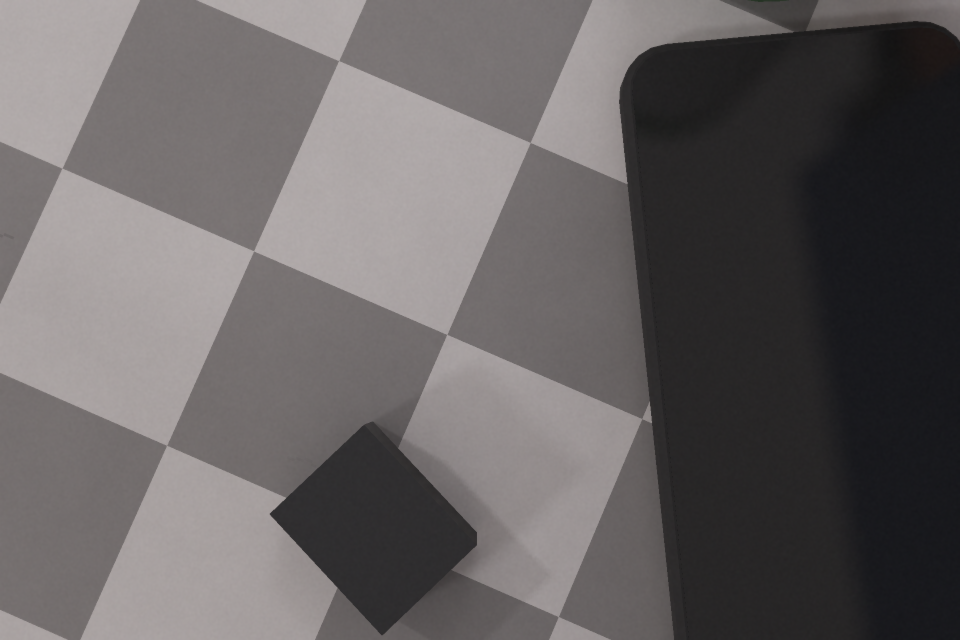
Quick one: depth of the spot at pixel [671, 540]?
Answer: about 8.7 inches
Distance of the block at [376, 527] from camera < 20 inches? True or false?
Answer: true
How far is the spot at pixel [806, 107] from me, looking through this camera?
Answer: about 8.8 inches
